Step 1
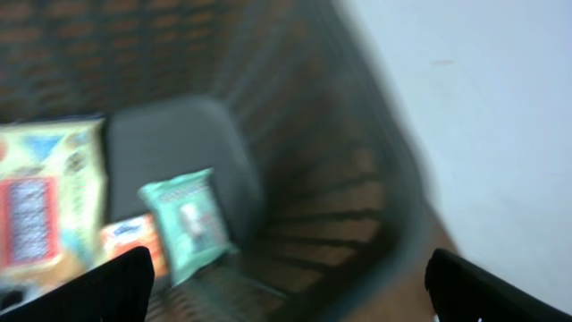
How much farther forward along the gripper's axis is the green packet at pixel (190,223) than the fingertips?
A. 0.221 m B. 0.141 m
A

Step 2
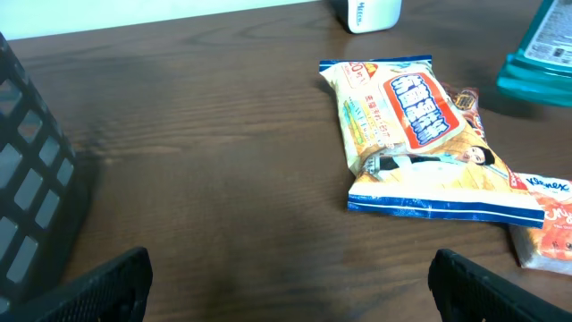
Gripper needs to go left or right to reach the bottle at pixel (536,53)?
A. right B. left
A

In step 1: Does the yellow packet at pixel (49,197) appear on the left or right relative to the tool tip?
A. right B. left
B

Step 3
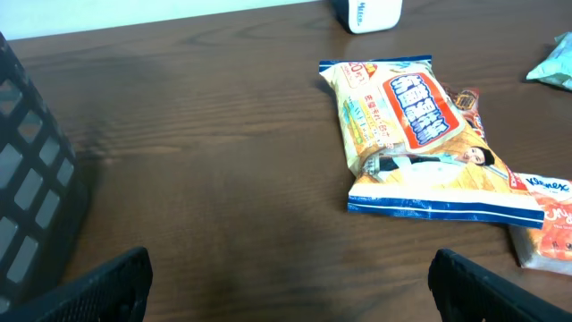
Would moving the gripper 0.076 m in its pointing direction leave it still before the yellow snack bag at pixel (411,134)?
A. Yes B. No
A

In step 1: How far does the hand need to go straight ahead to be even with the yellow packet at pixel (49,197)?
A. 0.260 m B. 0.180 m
B

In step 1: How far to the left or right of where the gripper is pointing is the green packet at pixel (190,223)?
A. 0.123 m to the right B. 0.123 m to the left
B

